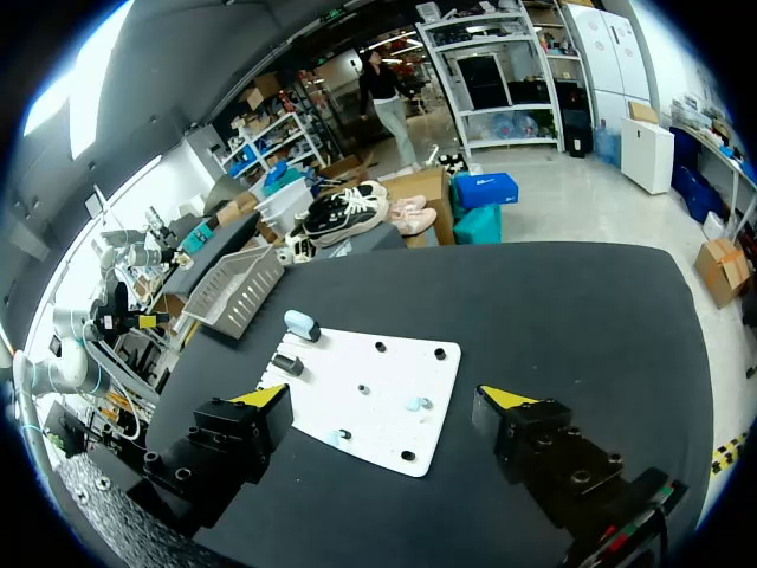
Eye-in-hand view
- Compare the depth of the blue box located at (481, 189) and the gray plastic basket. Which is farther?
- The blue box
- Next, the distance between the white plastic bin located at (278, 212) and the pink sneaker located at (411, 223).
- About 121.0 cm
